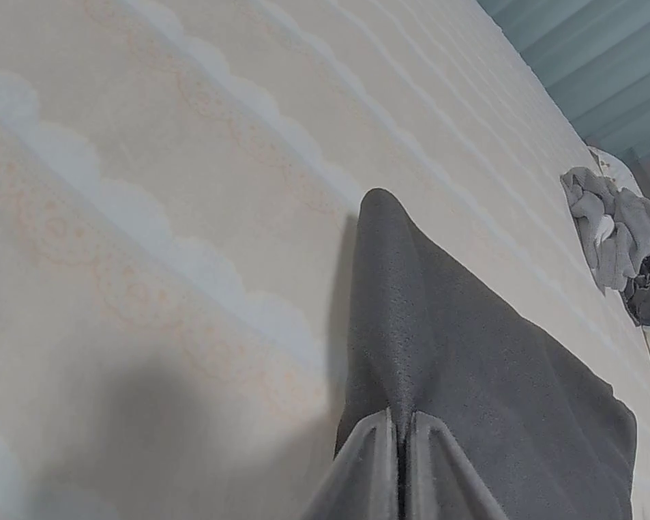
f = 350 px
Of the surface at x=313, y=477 and the surface at x=316, y=334, the camera is farther from the surface at x=316, y=334.
Measured from the camera, the surface at x=410, y=51 is 11 inches away.
Relative to the camera, the surface at x=224, y=390 sits at a depth of 4 inches.
Looking through the camera, the surface at x=155, y=326 is about 4 inches away.
From the viewpoint of this photo, the surface at x=143, y=232 is 4 inches away.
